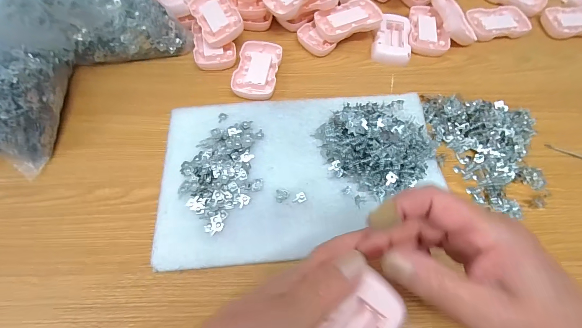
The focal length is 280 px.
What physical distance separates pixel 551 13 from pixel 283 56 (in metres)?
0.430

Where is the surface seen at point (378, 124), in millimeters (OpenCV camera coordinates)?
(99, -45, 322)

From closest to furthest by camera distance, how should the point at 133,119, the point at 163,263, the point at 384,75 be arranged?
the point at 163,263 → the point at 133,119 → the point at 384,75

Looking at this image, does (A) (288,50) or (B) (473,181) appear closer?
(B) (473,181)

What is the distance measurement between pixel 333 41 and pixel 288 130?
0.500 feet

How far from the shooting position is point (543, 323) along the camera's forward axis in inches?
5.75

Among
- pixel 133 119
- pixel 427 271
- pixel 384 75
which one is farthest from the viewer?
pixel 384 75

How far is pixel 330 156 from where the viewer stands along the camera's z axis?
0.314 metres

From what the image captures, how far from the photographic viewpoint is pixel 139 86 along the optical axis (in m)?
0.376

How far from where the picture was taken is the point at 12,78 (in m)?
0.286

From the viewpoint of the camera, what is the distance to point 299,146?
326mm

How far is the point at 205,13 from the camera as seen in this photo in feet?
1.270

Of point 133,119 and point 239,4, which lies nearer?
point 133,119

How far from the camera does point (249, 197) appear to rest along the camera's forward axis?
0.968ft

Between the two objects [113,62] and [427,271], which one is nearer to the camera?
[427,271]

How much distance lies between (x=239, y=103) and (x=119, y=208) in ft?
0.582

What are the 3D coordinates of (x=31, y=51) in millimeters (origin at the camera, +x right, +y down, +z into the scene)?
(-287, -124, 314)

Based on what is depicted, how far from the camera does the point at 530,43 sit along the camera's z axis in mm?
428

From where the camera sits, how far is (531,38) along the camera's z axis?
43.0 centimetres

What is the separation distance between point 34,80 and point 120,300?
0.812 ft

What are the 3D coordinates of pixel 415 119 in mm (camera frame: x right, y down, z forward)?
(151, -54, 343)

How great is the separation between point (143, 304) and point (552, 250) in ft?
1.383

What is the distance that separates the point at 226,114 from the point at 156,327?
0.747ft
